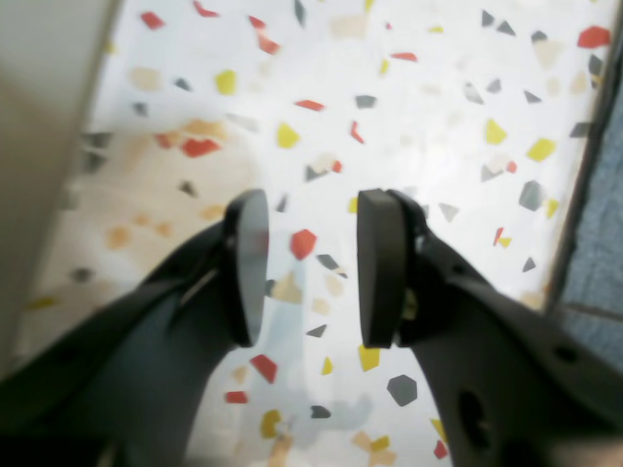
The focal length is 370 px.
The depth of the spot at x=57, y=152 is 17.0cm.
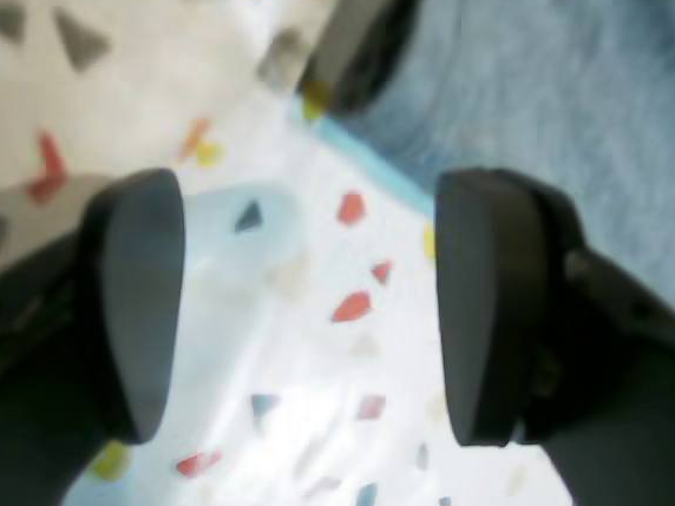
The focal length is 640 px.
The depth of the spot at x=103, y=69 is 11.4cm.
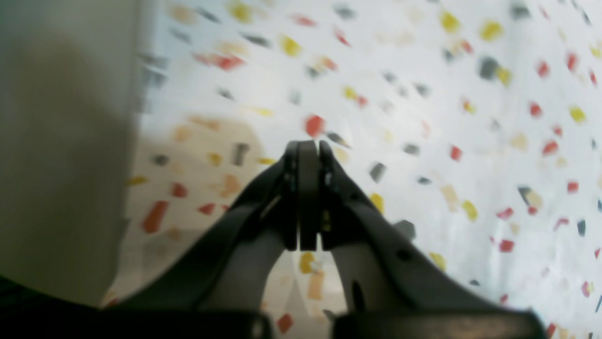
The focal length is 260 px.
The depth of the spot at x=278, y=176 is 9.5cm.
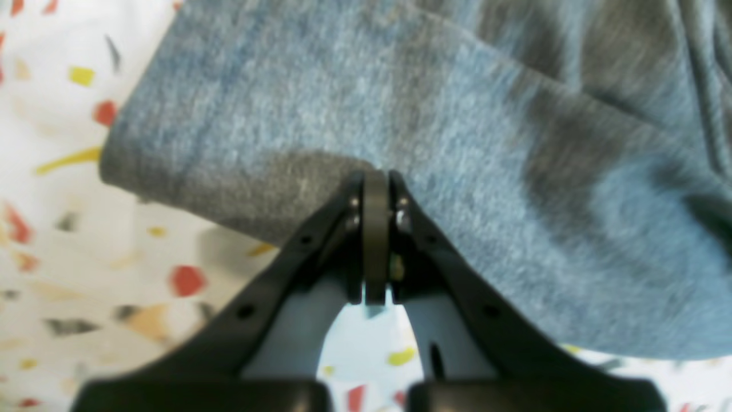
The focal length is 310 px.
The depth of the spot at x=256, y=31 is 10.5cm.
